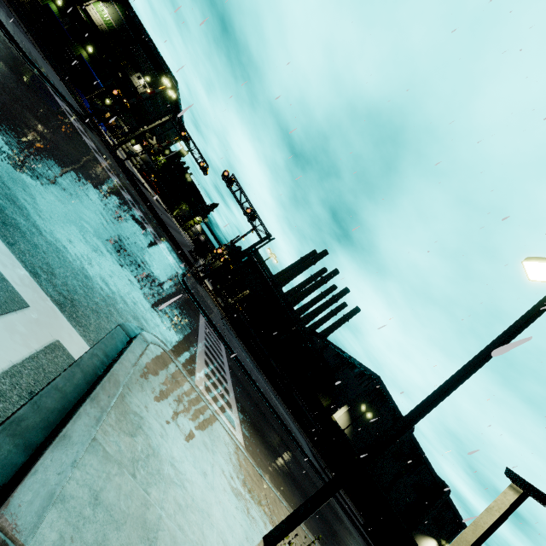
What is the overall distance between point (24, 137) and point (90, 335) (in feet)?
22.9

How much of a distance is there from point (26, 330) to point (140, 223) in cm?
1580

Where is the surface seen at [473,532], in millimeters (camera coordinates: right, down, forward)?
(4646, 6007, 6312)

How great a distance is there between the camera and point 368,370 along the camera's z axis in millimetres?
51219

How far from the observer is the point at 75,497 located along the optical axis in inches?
96.4

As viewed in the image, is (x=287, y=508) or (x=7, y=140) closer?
(x=7, y=140)

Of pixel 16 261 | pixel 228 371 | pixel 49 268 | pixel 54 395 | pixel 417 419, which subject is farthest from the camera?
pixel 228 371

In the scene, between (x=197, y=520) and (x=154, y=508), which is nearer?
(x=154, y=508)

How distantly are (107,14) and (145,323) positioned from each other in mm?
63920

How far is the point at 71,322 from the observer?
446 centimetres

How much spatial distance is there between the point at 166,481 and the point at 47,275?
12.6 ft

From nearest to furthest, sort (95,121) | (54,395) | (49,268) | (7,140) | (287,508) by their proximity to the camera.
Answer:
(54,395) → (49,268) → (7,140) → (287,508) → (95,121)

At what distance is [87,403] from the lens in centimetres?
325

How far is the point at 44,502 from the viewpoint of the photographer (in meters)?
2.17

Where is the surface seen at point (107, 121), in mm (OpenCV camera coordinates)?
(-25718, -23592, 42531)

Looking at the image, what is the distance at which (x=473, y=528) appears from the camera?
20.9ft

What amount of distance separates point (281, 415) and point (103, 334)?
2099 centimetres

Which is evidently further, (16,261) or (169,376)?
(169,376)

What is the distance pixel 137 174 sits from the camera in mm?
48250

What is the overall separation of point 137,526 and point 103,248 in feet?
23.9

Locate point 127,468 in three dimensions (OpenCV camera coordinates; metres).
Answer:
(-1.73, 2.32, 3.24)

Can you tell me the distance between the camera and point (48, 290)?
4434mm

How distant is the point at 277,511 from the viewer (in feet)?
23.4
